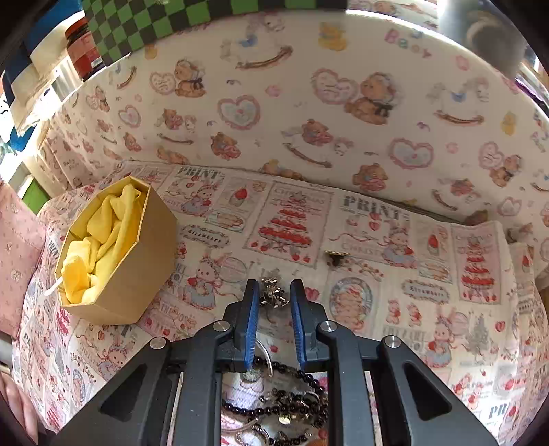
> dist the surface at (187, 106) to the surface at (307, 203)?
5.3 inches.
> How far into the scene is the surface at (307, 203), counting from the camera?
6.8 inches.
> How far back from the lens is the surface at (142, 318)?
4.9 inches.
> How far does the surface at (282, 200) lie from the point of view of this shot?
6.9 inches.
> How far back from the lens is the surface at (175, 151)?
7.9 inches.
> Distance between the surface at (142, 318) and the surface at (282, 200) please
5.9 inches.
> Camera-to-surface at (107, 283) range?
3.6 inches.
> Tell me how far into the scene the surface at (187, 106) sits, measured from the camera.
5.7 inches.
